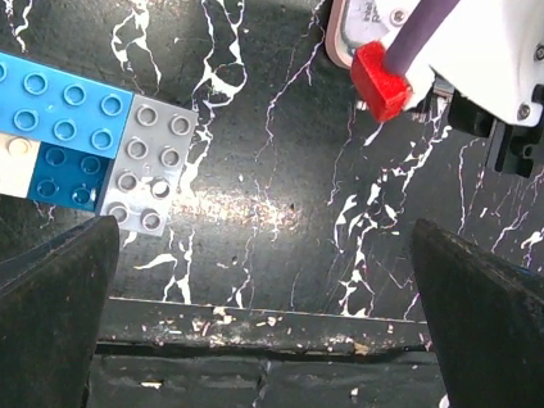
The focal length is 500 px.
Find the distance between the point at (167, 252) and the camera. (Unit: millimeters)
Roughly 292 mm.
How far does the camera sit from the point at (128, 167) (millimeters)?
Roughly 232 mm.
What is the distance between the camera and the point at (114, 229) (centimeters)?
Roughly 15 cm.
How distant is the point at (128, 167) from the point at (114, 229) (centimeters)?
Roughly 9 cm.
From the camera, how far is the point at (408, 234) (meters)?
Roughly 0.35 m.
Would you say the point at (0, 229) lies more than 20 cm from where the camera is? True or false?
True.
